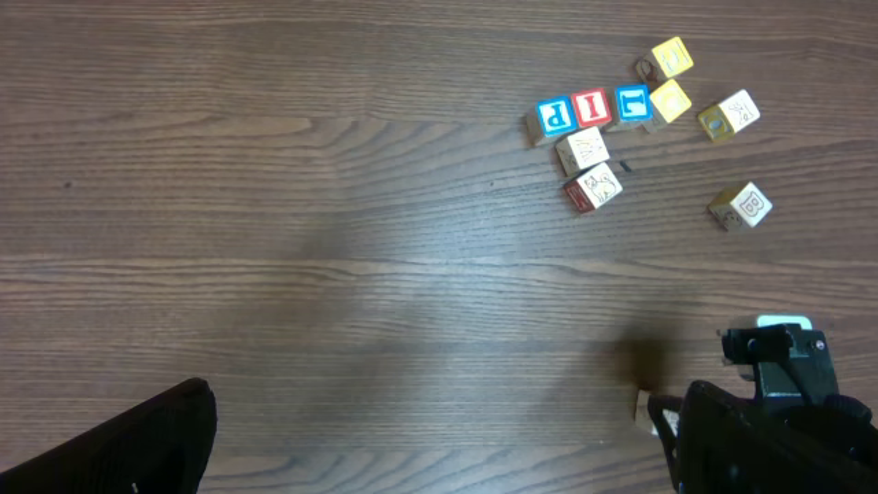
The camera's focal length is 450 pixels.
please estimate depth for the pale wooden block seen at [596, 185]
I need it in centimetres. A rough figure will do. 37
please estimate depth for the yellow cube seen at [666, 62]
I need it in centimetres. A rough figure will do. 39
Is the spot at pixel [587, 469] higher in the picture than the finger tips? no
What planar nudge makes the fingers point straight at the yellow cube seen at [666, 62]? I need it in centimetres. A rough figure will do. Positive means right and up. [20, 5]
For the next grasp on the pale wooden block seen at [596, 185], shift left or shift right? right
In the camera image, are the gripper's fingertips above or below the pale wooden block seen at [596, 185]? below
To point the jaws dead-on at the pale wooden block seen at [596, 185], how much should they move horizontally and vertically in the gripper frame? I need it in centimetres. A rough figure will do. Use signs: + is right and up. [13, -5]
